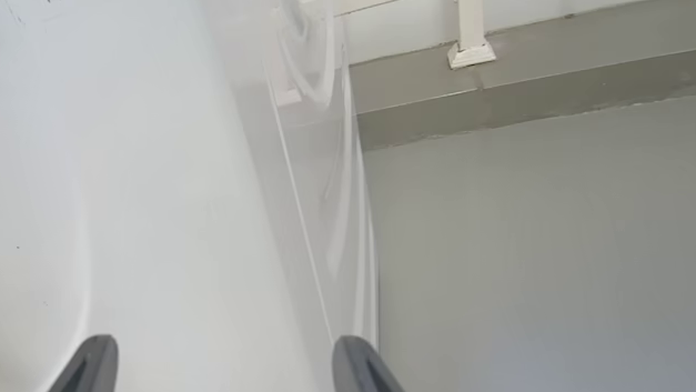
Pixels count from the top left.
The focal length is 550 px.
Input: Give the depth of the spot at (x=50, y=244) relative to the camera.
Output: 8.2 in
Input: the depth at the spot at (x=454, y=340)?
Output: 22.7 in
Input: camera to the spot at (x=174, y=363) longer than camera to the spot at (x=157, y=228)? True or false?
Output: true
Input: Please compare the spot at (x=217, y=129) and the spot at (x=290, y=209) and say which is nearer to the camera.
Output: the spot at (x=217, y=129)
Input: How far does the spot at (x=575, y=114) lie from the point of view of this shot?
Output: 34.3 in
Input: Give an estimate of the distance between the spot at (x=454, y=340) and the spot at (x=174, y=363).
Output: 15.7 in
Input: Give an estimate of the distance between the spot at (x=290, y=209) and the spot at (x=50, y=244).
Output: 4.0 in
